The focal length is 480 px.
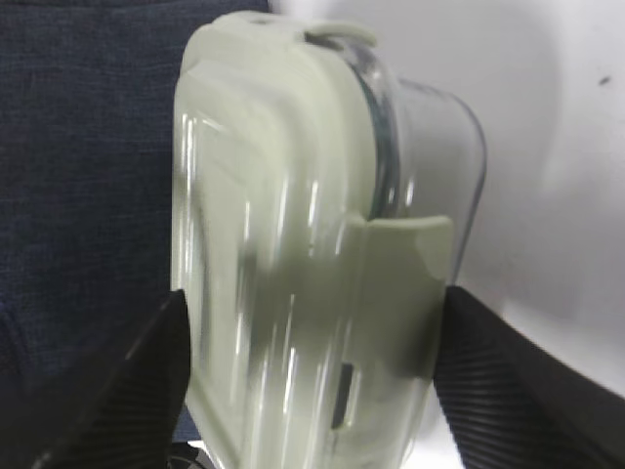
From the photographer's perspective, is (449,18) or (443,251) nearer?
(443,251)

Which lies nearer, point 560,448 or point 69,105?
point 560,448

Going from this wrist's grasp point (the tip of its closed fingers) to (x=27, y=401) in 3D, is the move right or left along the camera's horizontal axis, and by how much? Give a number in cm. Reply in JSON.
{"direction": "left", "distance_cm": 4.1}

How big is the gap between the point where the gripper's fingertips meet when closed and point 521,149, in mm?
69

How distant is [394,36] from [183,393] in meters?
0.127

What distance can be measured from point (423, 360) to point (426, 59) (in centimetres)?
9.1

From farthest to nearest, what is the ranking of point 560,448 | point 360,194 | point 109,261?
point 109,261, point 360,194, point 560,448

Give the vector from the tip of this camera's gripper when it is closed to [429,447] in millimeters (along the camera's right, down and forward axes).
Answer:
(40, 53, 44)

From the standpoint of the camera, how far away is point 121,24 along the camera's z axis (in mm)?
220

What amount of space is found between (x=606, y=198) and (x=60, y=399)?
0.113 metres

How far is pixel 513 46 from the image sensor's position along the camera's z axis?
124 mm

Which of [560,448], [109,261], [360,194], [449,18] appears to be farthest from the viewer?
[109,261]

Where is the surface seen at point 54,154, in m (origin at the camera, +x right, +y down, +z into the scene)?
(-0.104, -0.025, 0.193)

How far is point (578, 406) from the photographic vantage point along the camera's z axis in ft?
0.231

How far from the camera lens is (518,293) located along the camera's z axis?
12.9 cm

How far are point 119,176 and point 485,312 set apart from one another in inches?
6.33

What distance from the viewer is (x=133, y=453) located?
0.280 feet

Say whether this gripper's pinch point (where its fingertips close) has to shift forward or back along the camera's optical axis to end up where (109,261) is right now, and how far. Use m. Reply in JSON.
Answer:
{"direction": "forward", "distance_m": 0.078}

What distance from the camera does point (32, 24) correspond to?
0.200 metres

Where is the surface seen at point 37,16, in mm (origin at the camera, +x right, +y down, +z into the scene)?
(-116, -84, 201)

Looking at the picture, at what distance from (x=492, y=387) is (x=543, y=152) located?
61 millimetres

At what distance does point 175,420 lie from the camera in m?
0.109

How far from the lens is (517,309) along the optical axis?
13.0cm

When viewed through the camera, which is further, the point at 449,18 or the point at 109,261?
the point at 109,261

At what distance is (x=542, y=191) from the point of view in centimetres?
12.0

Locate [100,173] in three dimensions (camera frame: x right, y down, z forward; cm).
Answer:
(-8.9, -1.8, 20.0)
